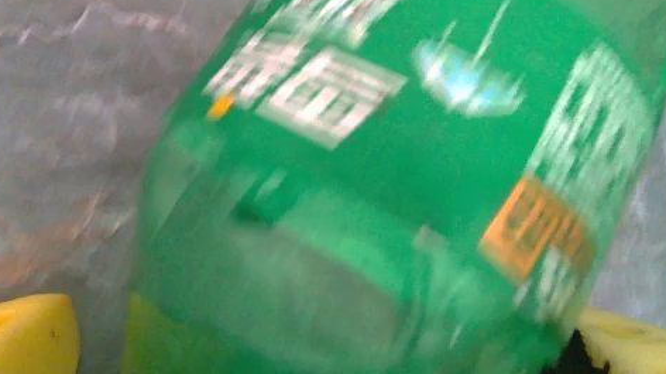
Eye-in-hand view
Would you say the label sits to the left of the claw? Answer yes or no.

No

with the label as reference, is the green plastic bottle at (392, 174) up or down in the image

Down

